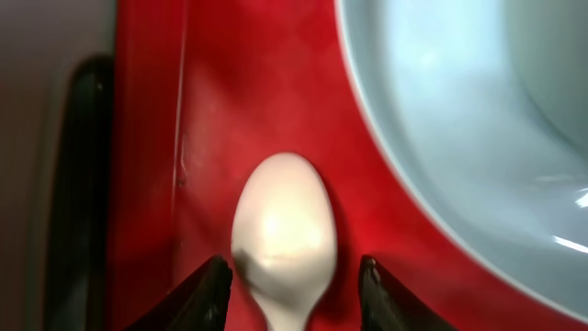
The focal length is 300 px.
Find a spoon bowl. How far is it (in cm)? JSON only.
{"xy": [282, 221], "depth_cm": 9.3}
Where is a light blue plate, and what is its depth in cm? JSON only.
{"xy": [460, 138], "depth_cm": 8.7}
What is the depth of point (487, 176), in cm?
8.6
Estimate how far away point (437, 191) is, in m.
0.086
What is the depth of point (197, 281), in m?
0.074
